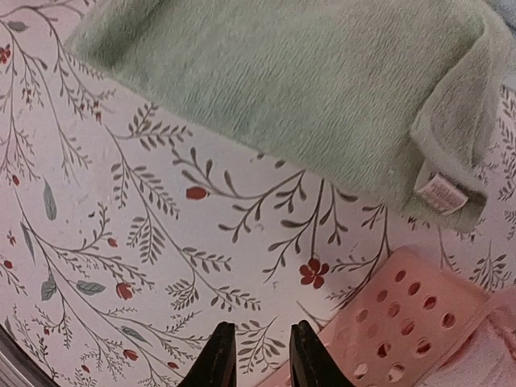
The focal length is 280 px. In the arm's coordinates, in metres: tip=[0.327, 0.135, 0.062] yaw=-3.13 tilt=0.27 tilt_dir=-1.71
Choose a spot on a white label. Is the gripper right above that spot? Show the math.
White label: at (447, 199)
Spot straight below the gripper: (257, 269)
Offset right in the image ≈ 0.096 m
Offset up in the image ≈ 0.042 m
Image right, in the arm's axes = (cos(yaw), sin(yaw)) = (cos(-3.13), sin(-3.13)) = (-1.000, -0.012)
Image up, in the arm's axes = (-sin(yaw), cos(yaw)) = (0.012, -1.000)
Move = offset right * image right + offset up * image up = 0.096 * (-1.000, -0.012) + 0.042 * (0.012, -1.000) = (-0.095, -0.043) m
New position = tip + move = (0.327, 0.135) + (-0.095, -0.043) = (0.232, 0.092) m
Length of the move = sqrt((-0.095)^2 + (-0.043)^2) = 0.104 m
Lined up (within 0.02 m)? 0.104 >= 0.02, so no
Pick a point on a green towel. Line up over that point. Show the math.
Green towel: at (357, 90)
Spot straight below the gripper: (257, 269)
Offset right in the image ≈ 0.043 m
Offset up in the image ≈ 0.091 m
Image right, in the arm's axes = (cos(yaw), sin(yaw)) = (cos(-3.13), sin(-3.13)) = (-1.000, -0.012)
Image up, in the arm's axes = (-sin(yaw), cos(yaw)) = (0.012, -1.000)
Move = offset right * image right + offset up * image up = 0.043 * (-1.000, -0.012) + 0.091 * (0.012, -1.000) = (-0.042, -0.092) m
New position = tip + move = (0.327, 0.135) + (-0.042, -0.092) = (0.285, 0.043) m
Length of the move = sqrt((-0.042)^2 + (-0.092)^2) = 0.101 m
Lined up before moving (within 0.02 m)? 0.101 >= 0.02, so no
